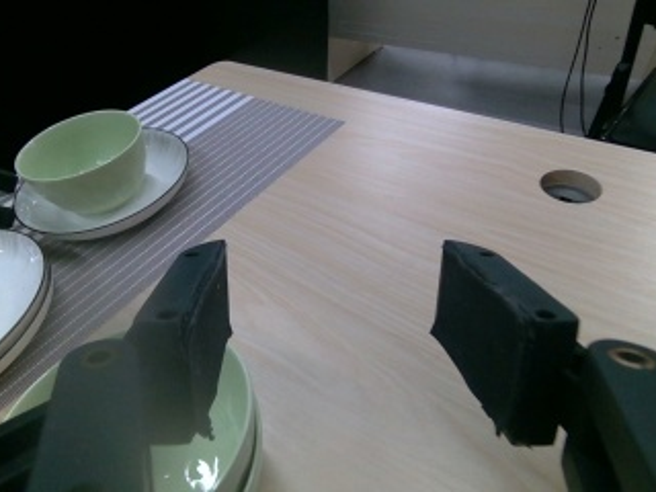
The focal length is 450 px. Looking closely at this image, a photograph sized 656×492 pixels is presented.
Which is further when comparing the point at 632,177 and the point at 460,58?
the point at 460,58

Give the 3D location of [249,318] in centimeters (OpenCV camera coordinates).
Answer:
(-6.1, 5.6, 33.8)

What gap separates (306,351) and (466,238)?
0.546 ft

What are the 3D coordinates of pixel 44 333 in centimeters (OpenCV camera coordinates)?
(-22.9, 7.0, 34.2)

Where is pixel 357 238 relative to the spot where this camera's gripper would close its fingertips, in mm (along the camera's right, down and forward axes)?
(25, -12, 278)

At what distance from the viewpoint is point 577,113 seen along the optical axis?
1.486 metres

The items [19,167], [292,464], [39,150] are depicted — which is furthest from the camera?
[39,150]

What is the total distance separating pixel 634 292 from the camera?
0.330m

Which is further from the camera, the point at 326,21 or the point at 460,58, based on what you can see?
the point at 460,58

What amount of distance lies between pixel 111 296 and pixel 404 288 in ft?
0.796

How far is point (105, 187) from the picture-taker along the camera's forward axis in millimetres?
395

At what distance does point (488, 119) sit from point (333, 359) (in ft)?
1.130

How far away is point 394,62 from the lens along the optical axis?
2.158 meters

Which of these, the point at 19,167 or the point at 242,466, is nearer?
the point at 242,466

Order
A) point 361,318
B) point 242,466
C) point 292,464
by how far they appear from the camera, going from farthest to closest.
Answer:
1. point 361,318
2. point 292,464
3. point 242,466

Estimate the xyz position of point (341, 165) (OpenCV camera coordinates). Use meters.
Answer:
(0.013, -0.085, 0.470)

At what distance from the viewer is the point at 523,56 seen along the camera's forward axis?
4.849ft

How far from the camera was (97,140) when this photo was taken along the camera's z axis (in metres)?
0.461

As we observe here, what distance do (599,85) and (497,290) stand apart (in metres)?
1.617

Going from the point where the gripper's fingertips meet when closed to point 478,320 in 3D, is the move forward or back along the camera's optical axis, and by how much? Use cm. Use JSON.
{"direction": "back", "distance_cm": 2.5}

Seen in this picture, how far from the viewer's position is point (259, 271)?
1.221 ft

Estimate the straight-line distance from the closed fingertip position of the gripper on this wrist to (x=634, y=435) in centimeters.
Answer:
7.0

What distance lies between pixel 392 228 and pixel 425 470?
0.658ft

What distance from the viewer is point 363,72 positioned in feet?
6.915

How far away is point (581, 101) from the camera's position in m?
1.429

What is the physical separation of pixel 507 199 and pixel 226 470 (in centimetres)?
33.6

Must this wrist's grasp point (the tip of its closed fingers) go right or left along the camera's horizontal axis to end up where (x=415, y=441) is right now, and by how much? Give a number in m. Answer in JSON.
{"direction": "right", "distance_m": 0.051}
